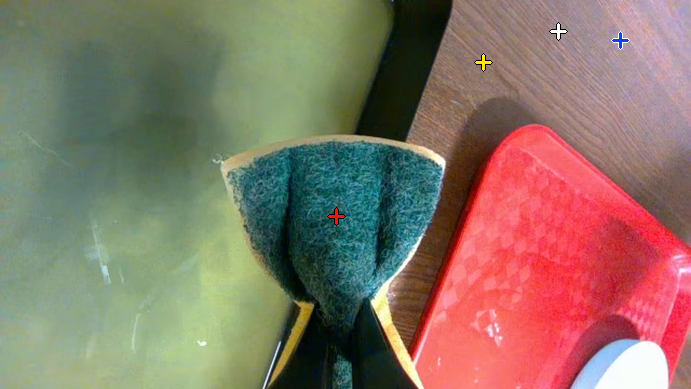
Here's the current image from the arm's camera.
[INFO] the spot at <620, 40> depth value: 0.302 metres.
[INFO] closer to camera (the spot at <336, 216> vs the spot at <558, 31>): The spot at <336, 216>.
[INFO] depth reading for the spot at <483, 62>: 0.230 metres.
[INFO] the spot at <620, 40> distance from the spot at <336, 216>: 0.354 metres.
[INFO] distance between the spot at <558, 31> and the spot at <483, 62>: 0.085 metres.
